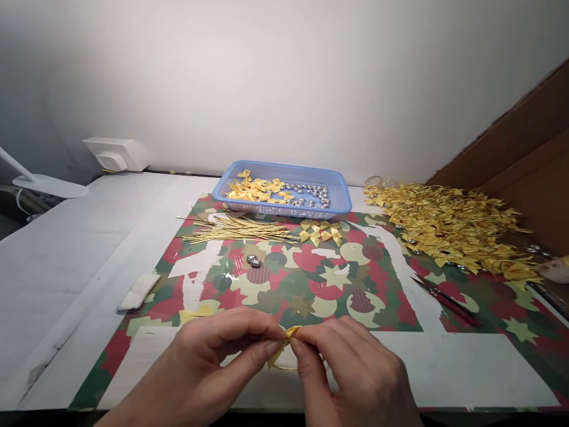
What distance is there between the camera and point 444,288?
31.2cm

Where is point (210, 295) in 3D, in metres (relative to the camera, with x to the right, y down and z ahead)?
(-0.101, 0.150, 0.262)

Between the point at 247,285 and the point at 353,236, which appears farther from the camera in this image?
the point at 353,236

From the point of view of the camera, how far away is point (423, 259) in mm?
355

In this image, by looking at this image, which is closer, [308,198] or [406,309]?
[406,309]

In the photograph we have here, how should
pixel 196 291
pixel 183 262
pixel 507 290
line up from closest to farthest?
pixel 196 291
pixel 183 262
pixel 507 290

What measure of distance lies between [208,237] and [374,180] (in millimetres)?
458

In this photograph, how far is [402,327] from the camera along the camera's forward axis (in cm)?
25.9

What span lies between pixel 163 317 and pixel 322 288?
0.707 ft

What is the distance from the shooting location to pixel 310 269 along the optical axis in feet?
1.02

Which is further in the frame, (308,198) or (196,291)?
(308,198)

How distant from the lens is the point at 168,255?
0.30m

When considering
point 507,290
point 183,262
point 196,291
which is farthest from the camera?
point 507,290

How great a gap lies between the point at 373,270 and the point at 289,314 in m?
0.17

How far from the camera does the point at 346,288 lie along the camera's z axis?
29.3 cm

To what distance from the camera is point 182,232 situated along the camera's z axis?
1.117ft

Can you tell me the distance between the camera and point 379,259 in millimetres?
344

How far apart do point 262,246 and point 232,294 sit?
0.11 metres

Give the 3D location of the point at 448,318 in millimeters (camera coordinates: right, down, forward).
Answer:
(236, 199, 274)

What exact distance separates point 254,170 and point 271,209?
0.16 m

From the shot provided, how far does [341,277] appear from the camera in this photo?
30.7cm

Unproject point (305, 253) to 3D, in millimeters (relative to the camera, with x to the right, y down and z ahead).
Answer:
(37, 95, 335)

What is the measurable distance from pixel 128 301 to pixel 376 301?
1.104ft
